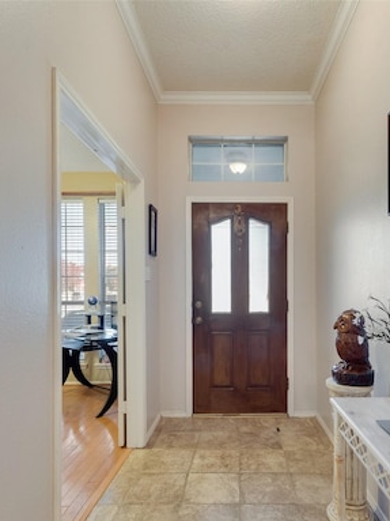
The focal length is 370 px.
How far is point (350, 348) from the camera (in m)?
1.871
